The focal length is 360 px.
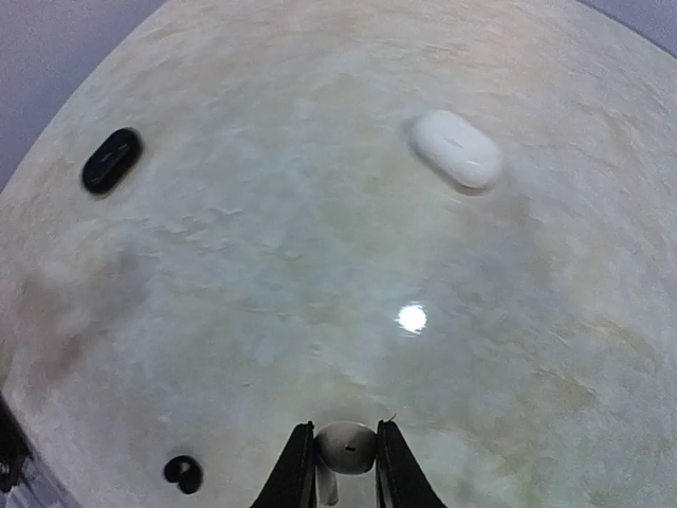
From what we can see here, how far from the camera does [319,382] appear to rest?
0.202 metres

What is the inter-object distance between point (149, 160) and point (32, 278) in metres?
0.163

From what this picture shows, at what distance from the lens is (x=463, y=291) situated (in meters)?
0.211

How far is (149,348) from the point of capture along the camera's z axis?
21.9 cm

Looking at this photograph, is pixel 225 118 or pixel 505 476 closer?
pixel 505 476

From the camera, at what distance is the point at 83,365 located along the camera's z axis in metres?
0.219

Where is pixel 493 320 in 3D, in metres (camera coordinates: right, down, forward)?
(0.093, 0.041, 0.203)

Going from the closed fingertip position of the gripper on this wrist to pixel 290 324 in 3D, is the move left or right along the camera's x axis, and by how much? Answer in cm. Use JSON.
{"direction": "left", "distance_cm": 3.1}

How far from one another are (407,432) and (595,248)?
0.176m

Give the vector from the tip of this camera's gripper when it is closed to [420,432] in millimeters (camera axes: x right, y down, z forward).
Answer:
(45, 50, 93)

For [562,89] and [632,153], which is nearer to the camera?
[632,153]

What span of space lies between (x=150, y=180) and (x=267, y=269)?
134 millimetres

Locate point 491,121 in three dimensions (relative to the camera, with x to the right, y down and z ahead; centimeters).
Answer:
(11.7, -10.1, 25.0)

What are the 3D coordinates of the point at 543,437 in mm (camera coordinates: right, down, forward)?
(123, 112, 175)

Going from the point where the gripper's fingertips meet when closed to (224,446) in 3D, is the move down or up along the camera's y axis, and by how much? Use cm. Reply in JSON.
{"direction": "down", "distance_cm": 6.7}

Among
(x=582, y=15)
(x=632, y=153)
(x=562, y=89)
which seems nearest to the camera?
(x=632, y=153)

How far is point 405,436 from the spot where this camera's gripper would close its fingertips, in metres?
0.113

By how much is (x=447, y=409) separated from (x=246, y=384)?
12.1cm

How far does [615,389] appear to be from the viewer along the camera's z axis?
0.579 ft

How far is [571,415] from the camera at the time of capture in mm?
177

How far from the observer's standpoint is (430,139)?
8.99 inches

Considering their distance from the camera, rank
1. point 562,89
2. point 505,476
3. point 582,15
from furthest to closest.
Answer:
1. point 582,15
2. point 562,89
3. point 505,476

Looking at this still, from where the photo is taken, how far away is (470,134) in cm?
22.1

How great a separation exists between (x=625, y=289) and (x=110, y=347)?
37.1cm

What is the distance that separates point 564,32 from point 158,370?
1.585 feet

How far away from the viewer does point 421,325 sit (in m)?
0.207

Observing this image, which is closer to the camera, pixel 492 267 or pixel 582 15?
pixel 492 267
